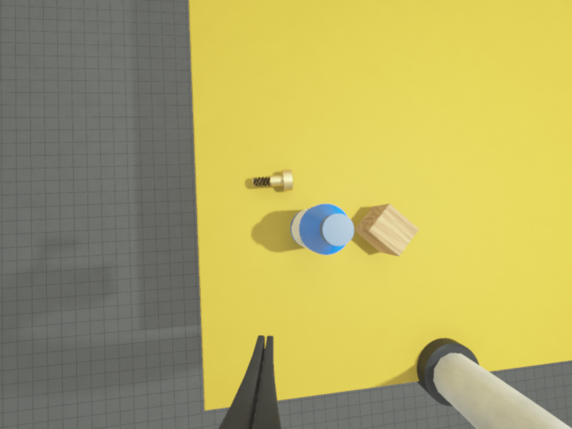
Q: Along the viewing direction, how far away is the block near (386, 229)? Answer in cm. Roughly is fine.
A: 31 centimetres.
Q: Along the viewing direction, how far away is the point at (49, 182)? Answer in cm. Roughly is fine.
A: 107 centimetres.
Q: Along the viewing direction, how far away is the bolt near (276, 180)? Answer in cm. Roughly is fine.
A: 33 centimetres.
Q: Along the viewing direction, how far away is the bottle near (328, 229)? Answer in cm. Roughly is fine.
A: 22 centimetres.
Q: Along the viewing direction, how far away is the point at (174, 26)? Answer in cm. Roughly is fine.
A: 116 centimetres.
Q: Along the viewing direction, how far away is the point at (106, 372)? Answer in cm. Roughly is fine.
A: 106 centimetres.
